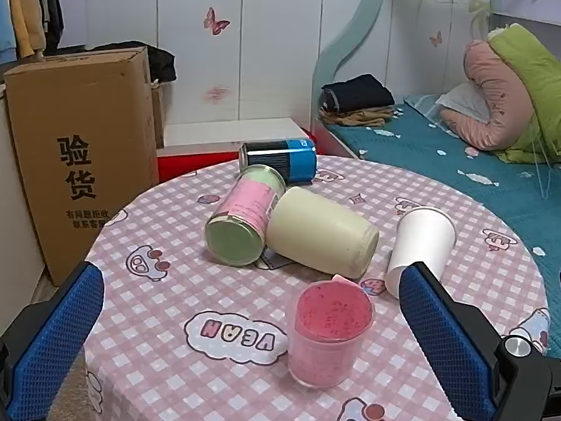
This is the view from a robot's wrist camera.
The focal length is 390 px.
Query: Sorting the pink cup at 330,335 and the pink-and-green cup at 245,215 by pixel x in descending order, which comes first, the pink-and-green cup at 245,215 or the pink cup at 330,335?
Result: the pink cup
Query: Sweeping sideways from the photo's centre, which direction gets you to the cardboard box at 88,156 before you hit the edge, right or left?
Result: left
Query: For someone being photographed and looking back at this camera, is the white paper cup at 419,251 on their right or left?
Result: left
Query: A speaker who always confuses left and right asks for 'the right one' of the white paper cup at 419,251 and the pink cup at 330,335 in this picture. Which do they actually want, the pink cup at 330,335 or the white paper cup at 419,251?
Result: the pink cup
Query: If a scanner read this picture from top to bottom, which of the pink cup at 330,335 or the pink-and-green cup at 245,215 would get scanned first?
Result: the pink-and-green cup
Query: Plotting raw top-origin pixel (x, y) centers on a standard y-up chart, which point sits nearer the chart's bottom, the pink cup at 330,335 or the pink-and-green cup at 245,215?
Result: the pink-and-green cup
